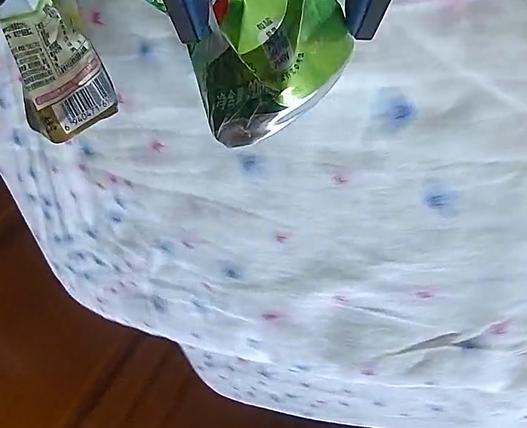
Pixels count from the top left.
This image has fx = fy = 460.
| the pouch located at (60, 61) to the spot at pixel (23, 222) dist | 59.9 cm |
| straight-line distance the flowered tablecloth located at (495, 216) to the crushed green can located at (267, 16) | 12.4 cm |
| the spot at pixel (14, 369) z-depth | 59.9 cm |
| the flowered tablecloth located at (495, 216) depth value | 16.7 cm |
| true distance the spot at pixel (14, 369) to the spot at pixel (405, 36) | 70.0 cm |
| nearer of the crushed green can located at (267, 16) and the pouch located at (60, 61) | the crushed green can |
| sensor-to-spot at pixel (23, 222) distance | 67.1 cm |
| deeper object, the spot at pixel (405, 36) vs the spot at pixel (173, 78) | the spot at pixel (173, 78) |
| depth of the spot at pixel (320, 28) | 10.5 cm |
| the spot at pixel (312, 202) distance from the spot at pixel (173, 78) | 8.0 cm |
